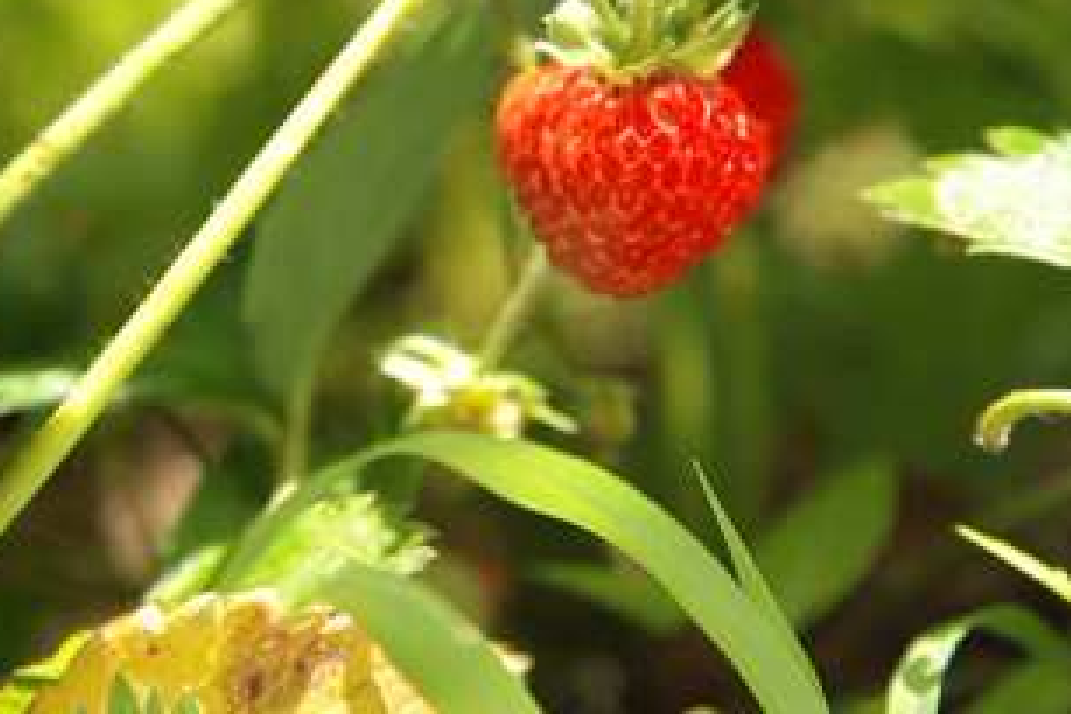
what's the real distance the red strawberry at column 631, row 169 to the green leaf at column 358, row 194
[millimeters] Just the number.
48

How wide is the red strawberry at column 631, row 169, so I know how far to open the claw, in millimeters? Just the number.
20

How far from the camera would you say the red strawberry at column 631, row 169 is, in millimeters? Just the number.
327

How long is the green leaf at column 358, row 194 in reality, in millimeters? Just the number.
35

